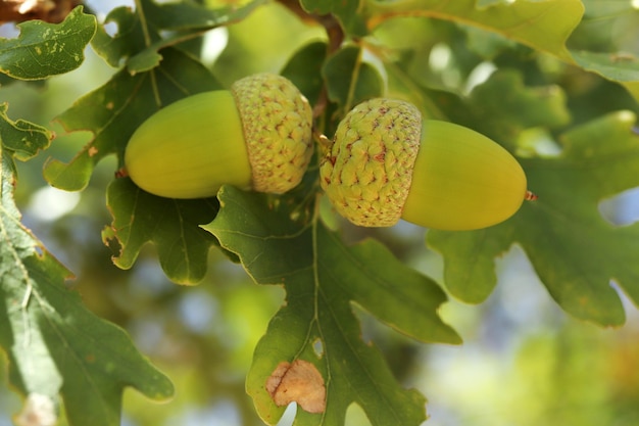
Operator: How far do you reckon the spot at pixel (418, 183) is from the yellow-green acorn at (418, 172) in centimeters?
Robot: 0.2 centimetres
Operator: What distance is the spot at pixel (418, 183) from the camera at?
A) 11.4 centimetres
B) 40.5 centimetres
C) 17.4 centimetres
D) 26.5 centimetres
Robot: C) 17.4 centimetres
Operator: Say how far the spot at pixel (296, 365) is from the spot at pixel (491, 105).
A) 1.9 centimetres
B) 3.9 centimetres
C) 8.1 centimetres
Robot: C) 8.1 centimetres
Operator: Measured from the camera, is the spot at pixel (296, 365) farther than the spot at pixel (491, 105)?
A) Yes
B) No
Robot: B) No
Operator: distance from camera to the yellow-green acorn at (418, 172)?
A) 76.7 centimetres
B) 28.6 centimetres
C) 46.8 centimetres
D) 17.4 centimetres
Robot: D) 17.4 centimetres
